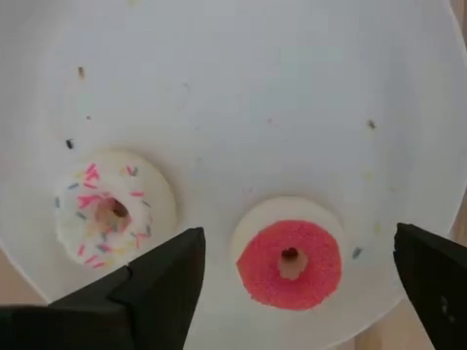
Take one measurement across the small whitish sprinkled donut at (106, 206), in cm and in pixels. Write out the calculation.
True size ~ 4.7 cm
Edges: (58, 238), (163, 178)
Size in the image = sqrt((163 - 58)**2 + (238 - 178)**2) = 121 px
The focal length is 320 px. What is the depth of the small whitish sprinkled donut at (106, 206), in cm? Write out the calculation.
Distance from the camera = focal length * true size / size in the image = 320 * 4.7 / 121 = 12.4 cm
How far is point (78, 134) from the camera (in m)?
0.136
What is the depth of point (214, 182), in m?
0.140
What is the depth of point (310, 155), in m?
0.138
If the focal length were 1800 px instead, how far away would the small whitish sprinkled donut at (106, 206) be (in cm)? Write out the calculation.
Distance from the camera = focal length * true size / size in the image = 1800 * 4.7 / 121 = 69.9 cm
